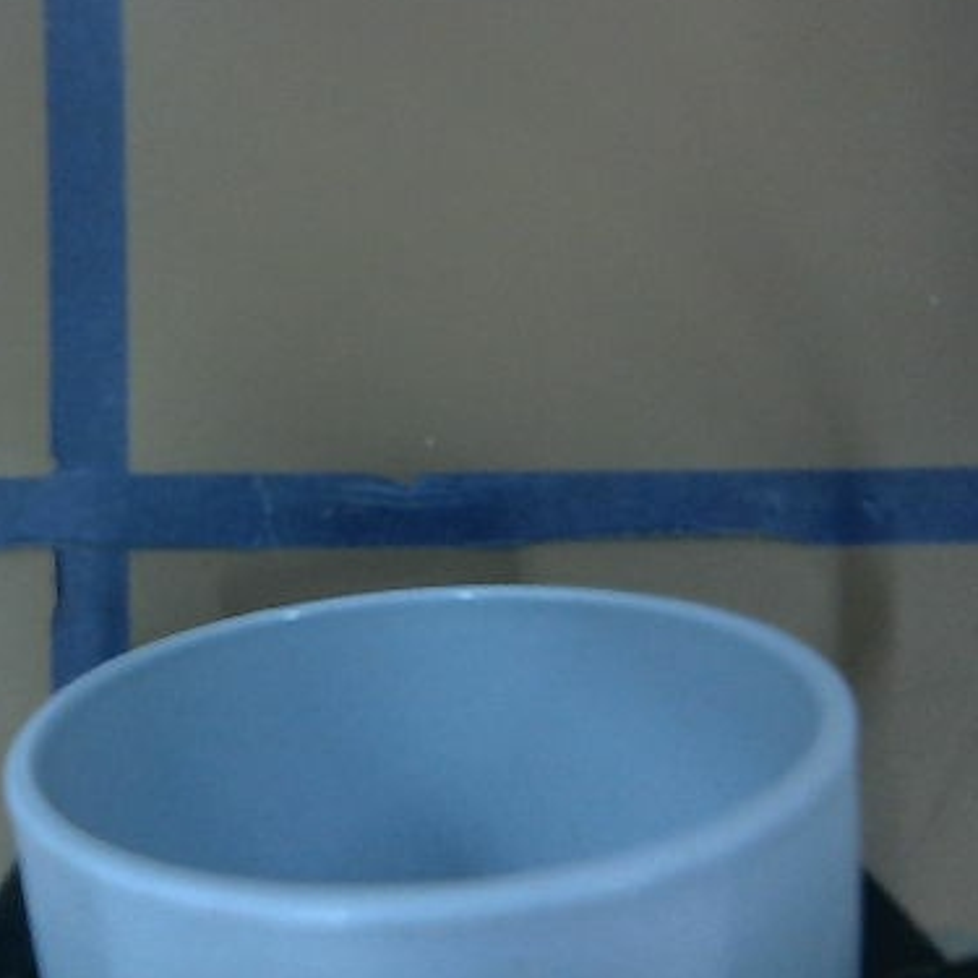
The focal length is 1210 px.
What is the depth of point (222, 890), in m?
0.10
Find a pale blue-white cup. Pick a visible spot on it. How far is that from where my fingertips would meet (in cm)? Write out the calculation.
Where the fingertips would meet: pixel (418, 844), depth ≈ 16.0 cm
Pale blue-white cup: pixel (457, 804), depth ≈ 14.8 cm
Ahead = object depth - fingertip depth = 14.8 - 16.0 = -1.2 cm
Right of the fingertips ≈ 0.4 cm
Down from the fingertips ≈ -0.9 cm
Total distance = √(ahead² + right² + down²) = √((-1.2)² + 0.4² + (-0.9)²) = 1.6 cm
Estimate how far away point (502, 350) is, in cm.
15.7
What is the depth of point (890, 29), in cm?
15.7
